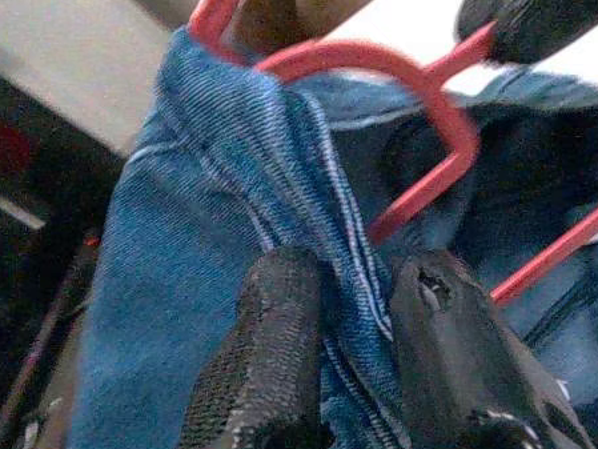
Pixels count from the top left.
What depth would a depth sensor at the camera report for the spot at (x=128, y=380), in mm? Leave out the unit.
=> 117
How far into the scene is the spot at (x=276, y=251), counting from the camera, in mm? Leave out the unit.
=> 93
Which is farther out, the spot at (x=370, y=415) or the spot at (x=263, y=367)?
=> spot at (x=370, y=415)
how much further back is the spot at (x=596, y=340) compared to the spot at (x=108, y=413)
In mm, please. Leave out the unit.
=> 75
